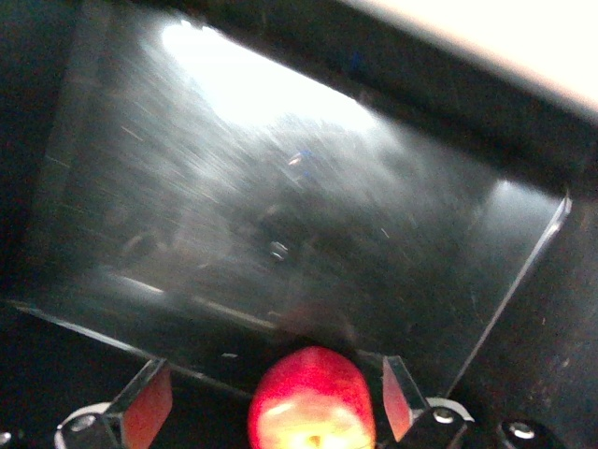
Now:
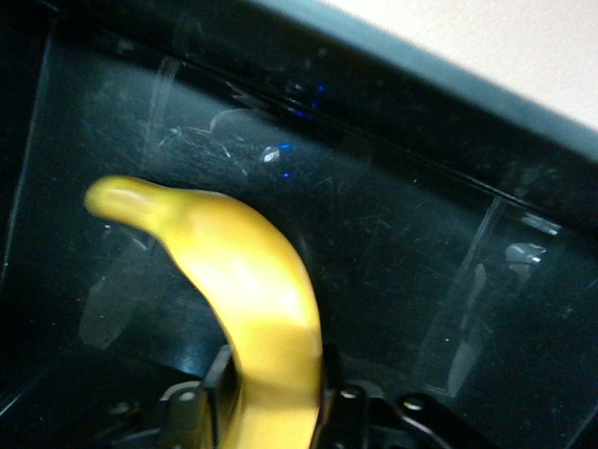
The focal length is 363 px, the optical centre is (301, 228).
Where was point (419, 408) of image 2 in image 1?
on the gripper
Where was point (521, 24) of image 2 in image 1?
out of view
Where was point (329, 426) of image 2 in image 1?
on the gripper
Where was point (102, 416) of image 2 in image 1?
on the gripper
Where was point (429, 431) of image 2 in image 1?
on the gripper
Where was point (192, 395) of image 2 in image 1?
on the gripper
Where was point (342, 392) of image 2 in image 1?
on the gripper
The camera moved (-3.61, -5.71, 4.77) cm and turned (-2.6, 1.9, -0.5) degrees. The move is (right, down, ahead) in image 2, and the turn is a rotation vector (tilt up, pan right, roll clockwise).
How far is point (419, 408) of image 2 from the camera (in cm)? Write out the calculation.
Same point in image 1: it moves with the camera, so can't triangulate
Estimated depth ≈ 10.5 cm
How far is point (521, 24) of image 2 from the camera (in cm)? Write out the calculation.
Same point in image 1: out of view, so can't triangulate
Estimated depth ≈ 14.1 cm
